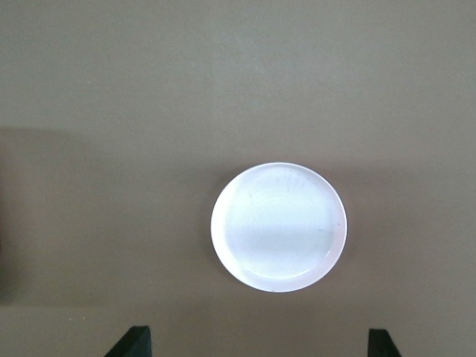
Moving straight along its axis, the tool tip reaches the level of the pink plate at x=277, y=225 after 35.6 centimeters.
